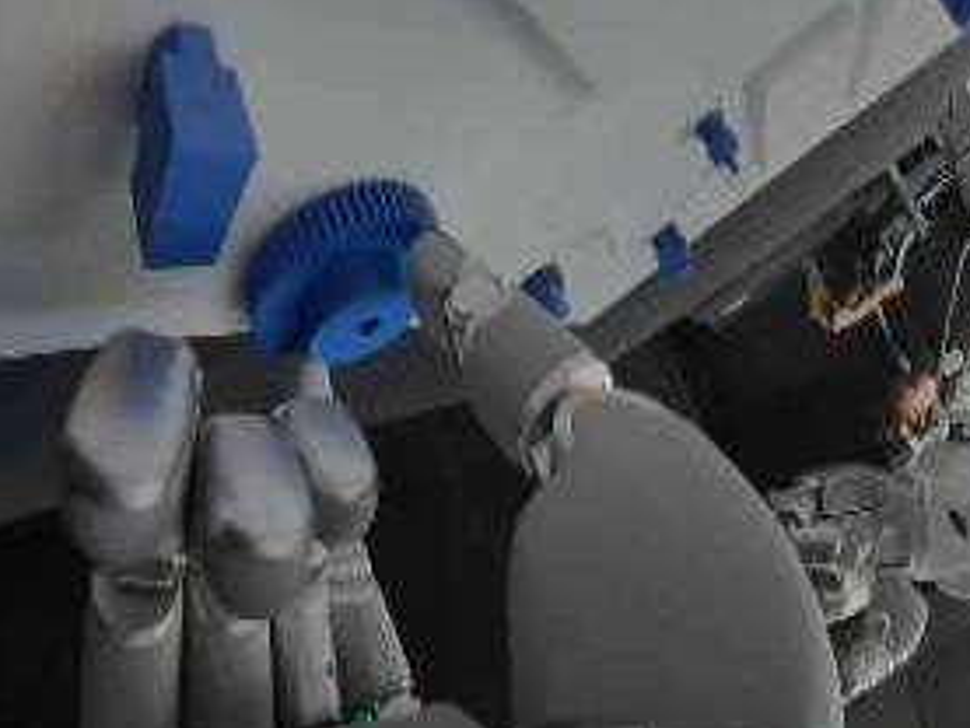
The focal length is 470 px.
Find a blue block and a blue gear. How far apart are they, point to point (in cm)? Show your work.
Blue block: at (197, 152), depth: about 5.1 cm
Blue gear: at (330, 281), depth: about 11.5 cm
Offset across the image: about 0.6 cm
Depth offset = 11.5 - 5.1 = 6.4 cm
Straight-line distance = sqrt(offset across the image^2 + depth offset^2) = sqrt(0.6^2 + 6.4^2) = 6.4 cm
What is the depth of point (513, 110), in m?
0.11
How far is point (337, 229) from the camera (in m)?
0.11
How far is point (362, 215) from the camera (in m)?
0.11
